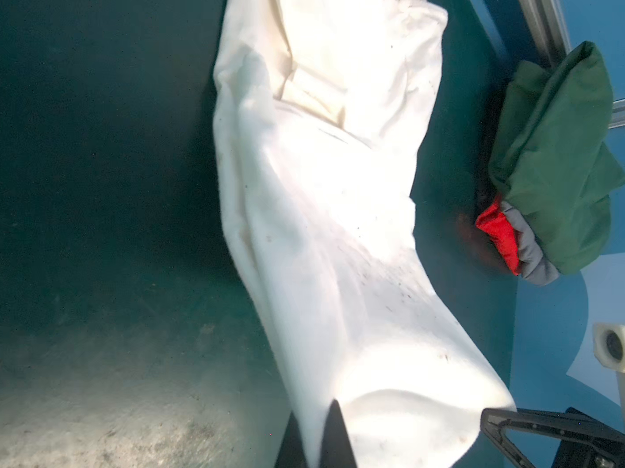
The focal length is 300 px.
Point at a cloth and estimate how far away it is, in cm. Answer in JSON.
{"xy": [554, 169], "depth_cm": 38.1}
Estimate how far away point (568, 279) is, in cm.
56.7
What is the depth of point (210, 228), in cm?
18.4
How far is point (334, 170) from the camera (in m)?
0.23
